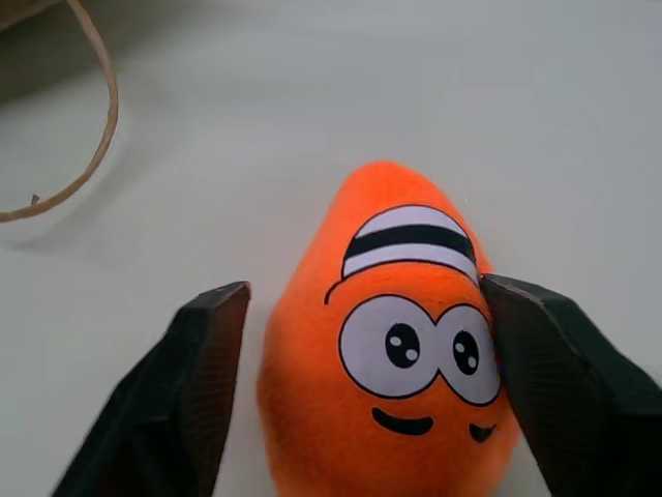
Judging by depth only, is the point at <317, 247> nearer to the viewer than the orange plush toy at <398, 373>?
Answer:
no
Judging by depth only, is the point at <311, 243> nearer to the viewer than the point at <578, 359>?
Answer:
no
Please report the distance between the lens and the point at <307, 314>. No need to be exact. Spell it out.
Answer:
nine centimetres
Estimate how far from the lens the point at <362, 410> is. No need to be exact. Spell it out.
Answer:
eight centimetres
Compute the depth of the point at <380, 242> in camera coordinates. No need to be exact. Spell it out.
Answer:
ten centimetres
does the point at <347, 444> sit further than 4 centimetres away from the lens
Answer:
yes
